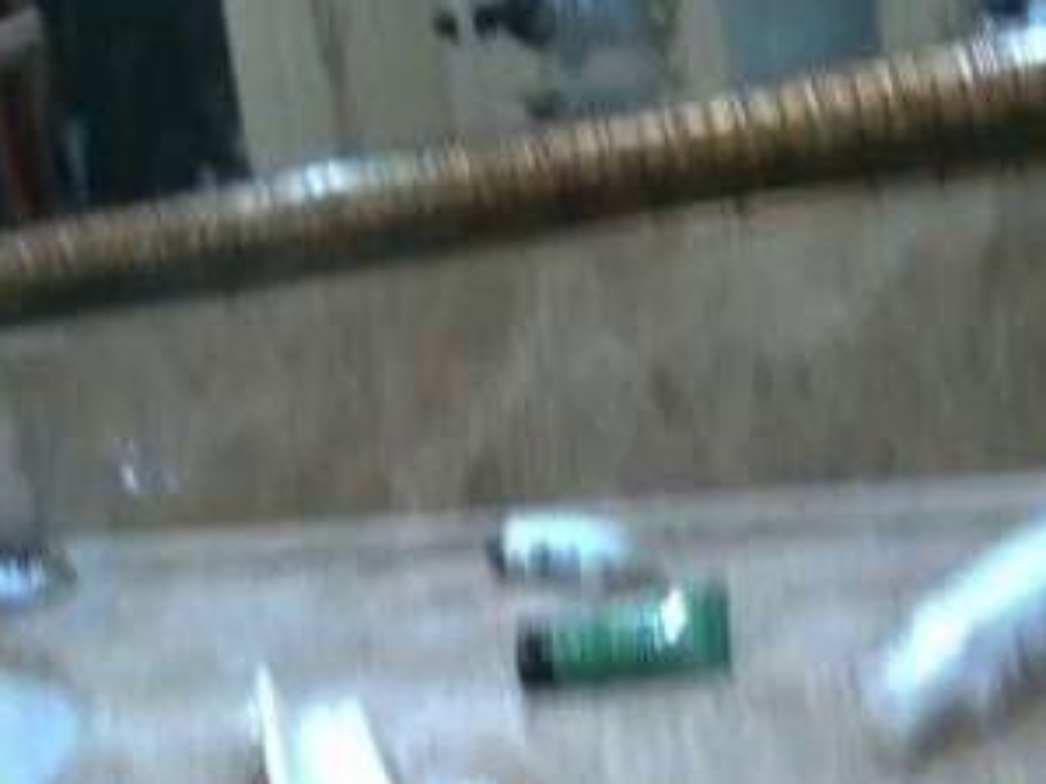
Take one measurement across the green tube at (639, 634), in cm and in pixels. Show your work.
Physical size ≈ 9.8 cm
Opposite edges: (520, 646), (728, 626)
Size in pixels = √((728 − 520)² + (646 − 626)²) = 209 px
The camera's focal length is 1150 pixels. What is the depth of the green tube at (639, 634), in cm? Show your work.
Depth = focal length × physical size ÷ size in pixels = 1150 × 9.8 ÷ 209 = 53.9 cm
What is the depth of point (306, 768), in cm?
43.1
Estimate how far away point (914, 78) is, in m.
0.57
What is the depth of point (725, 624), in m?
0.53
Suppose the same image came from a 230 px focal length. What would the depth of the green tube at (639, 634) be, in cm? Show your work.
Depth = focal length × physical size ÷ size in pixels = 230 × 9.8 ÷ 209 = 10.8 cm
